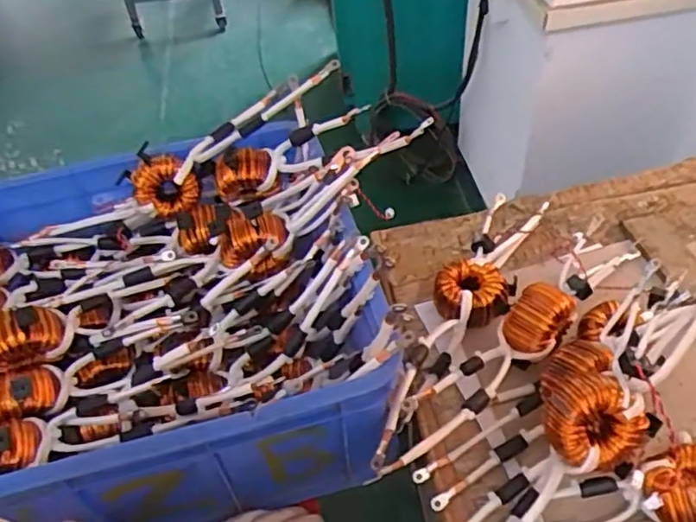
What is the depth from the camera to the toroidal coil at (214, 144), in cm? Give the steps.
Edge pixels: (120, 176), (326, 78)
True size across the line of sight ≈ 28.1 cm
Size in the image = √((326 − 120)² + (176 − 78)²) = 228 px
Focal length ≈ 610 px
Depth = focal length × true size ÷ size in the image = 610 × 28.1 ÷ 228 = 75.2 cm
